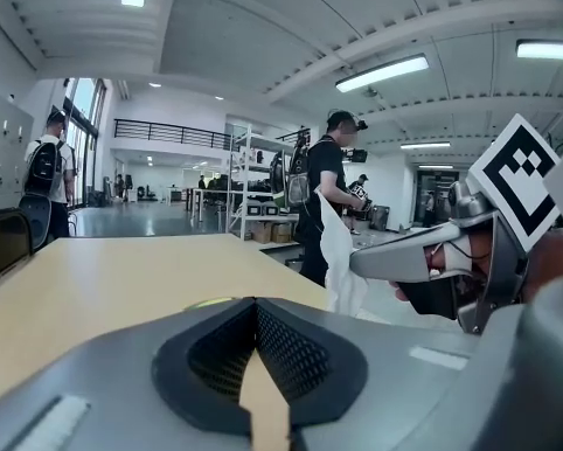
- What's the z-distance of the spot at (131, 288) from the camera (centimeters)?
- 35.9 cm
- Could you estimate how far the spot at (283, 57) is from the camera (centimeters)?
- 174.8 cm
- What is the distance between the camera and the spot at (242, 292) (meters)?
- 0.462 m
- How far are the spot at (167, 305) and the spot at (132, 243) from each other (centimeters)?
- 53.3 cm
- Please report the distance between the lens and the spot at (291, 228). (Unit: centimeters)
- 288.4 cm
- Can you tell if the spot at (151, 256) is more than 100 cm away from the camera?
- no
